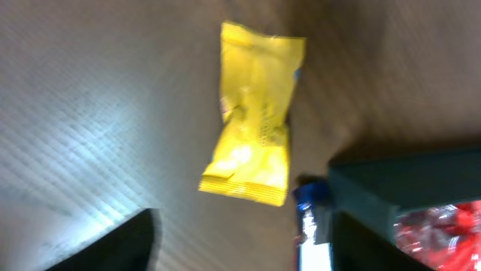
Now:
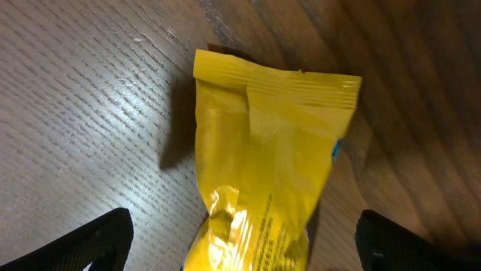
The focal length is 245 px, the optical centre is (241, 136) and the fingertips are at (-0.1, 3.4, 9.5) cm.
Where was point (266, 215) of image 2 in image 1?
[263, 101]
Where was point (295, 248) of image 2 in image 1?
[281, 128]
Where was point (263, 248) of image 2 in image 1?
[262, 122]
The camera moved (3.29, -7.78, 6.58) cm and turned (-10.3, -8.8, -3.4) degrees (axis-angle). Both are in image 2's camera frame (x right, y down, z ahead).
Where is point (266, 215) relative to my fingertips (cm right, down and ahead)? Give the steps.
In image 1: (263, 101)
Lens distortion: small
Corrected for the turn = (263, 101) rotated by (10.3, 8.8, 3.4) degrees = (307, 55)
Shift in y = 55 - 215 = -160 px
Pixels from centre = 55 - 136 = -81 px
Depth = (focal length · move down - pixels from centre · move ahead) / shift = (245 · (-7.78) - (-81) · 6.58) / (-160) = (-1906.1 - (-532.98)) / (-160) = -1373.12 / (-160) = 8.6 cm
Right of the camera = (x - centre x) · depth / focal length = (266 - 241) · 8.6 / 245 = 0.9 cm
Down from the camera = (y - centre y) · depth / focal length = (215 - 136) · 8.6 / 245 = 2.8 cm
From the fingertips = (right, down, depth) - fingertips = (0.9, 2.8, 8.6) - (-0.1, 3.4, 9.5) = (1.0, -0.6, -0.9) cm
Is that point where the fingertips would close? yes
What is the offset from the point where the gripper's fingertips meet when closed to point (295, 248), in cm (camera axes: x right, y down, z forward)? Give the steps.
In image 1: (281, 128)
Lens distortion: small
Corrected for the turn = (281, 128) rotated by (10.3, 8.8, 3.4) degrees = (324, 86)
Shift in y = 86 - 248 = -162 px
Pixels from centre = 86 - 136 = -50 px
Depth = (focal length · move down - pixels from centre · move ahead) / shift = (245 · (-7.78) - (-50) · 6.58) / (-162) = (-1906.1 - (-329)) / (-162) = -1577.1 / (-162) = 9.7 cm
Right of the camera = (x - centre x) · depth / focal length = (295 - 241) · 9.7 / 245 = 2.1 cm
Down from the camera = (y - centre y) · depth / focal length = (248 - 136) · 9.7 / 245 = 4.4 cm
From the fingertips = (right, down, depth) - fingertips = (2.1, 4.4, 9.7) - (-0.1, 3.4, 9.5) = (2.2, 1.0, 0.2) cm
Is that point where the fingertips would close? maybe
